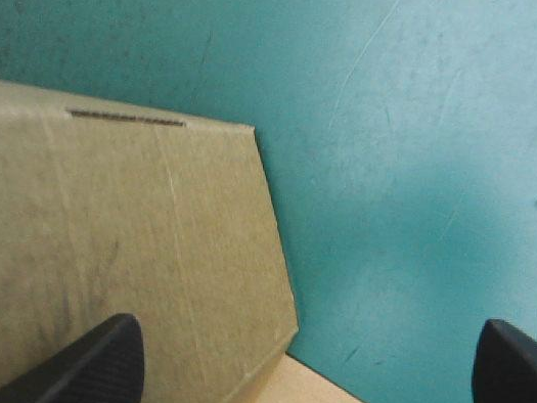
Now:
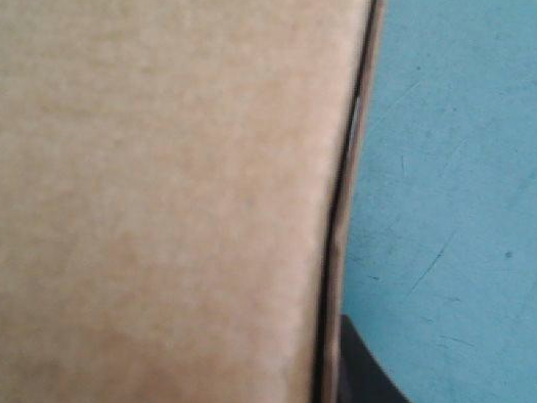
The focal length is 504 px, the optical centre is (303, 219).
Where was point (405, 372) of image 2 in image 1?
[434, 356]
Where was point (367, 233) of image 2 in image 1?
[363, 208]
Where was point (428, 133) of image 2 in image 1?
[413, 74]
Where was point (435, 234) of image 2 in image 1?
[442, 194]
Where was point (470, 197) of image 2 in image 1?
[478, 141]
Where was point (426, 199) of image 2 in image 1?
[424, 155]
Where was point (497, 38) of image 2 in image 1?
out of view
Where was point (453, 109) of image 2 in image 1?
[440, 36]
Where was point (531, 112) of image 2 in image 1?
out of view
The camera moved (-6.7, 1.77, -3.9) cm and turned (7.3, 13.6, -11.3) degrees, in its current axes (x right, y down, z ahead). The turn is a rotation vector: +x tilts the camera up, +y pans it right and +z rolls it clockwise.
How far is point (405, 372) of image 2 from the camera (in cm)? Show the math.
Same point in image 1: (434, 356)
Lens distortion: small
Without the rotation = (434, 356) rotated by (-7.3, -13.6, 11.3) degrees = (279, 435)
Parallax in x = 279 - 405 = -126 px
Pixels from centre = 279 - 303 = -24 px
Depth = (focal length * move right - pixels from centre * move ahead) / parallax = (504 * (-6.7) - (-24) * (-3.9)) / (-126) = (-3376.8 - 93.6) / (-126) = -3470.4 / (-126) = 27.5 cm
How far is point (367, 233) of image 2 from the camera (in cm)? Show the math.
Same point in image 1: (363, 208)
Lens distortion: small
Without the rotation = (363, 208) rotated by (-7.3, -13.6, 11.3) degrees = (238, 272)
Parallax in x = 238 - 367 = -129 px
Pixels from centre = 238 - 303 = -65 px
Depth = (focal length * move right - pixels from centre * move ahead) / parallax = (504 * (-6.7) - (-65) * (-3.9)) / (-129) = (-3376.8 - 253.5) / (-129) = -3630.3 / (-129) = 28.1 cm
